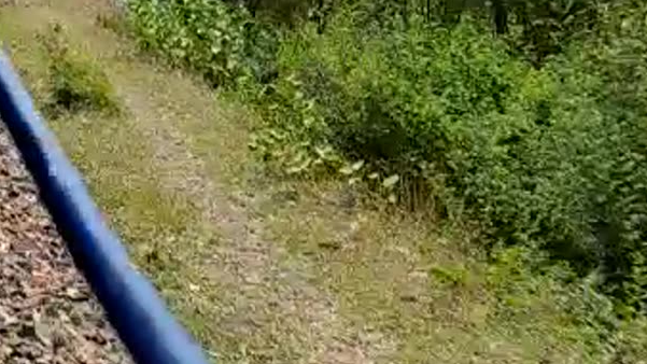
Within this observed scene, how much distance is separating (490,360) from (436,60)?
18.3 ft

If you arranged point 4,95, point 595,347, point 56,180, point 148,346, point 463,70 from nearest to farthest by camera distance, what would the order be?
point 148,346 < point 56,180 < point 4,95 < point 595,347 < point 463,70

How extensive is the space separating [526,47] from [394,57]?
8.76 feet

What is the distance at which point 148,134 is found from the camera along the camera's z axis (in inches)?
421

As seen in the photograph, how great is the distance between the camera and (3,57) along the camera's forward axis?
208cm

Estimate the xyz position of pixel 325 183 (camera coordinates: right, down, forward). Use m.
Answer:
(0.02, 0.01, 10.18)

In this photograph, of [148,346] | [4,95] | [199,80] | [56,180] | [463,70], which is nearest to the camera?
[148,346]

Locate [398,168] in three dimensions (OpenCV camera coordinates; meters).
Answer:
(0.64, -0.11, 10.80)

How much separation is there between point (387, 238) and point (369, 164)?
2.36 m

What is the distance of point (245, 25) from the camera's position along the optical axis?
17.1m

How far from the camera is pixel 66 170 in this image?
1.70 m

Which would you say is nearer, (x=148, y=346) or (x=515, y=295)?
(x=148, y=346)

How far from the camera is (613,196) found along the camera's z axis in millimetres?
8461

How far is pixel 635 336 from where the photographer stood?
676 cm

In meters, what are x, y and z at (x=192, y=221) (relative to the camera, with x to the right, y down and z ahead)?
(-0.86, 0.26, 8.32)

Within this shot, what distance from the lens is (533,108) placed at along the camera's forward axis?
410 inches

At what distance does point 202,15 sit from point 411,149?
6.04m

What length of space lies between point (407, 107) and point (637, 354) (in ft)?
15.8

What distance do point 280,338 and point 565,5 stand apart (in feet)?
28.8

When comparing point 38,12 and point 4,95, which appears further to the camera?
point 38,12

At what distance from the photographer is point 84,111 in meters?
10.8

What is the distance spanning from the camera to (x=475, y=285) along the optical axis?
7.91 metres
